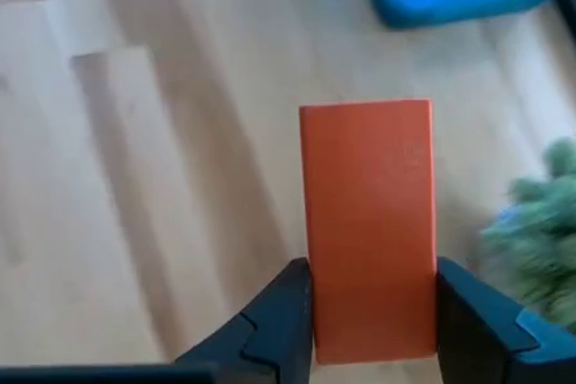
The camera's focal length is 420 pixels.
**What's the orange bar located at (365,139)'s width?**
The orange bar located at (365,139): about 2.8 centimeters.

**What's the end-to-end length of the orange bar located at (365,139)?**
Looks like 5.9 centimeters.

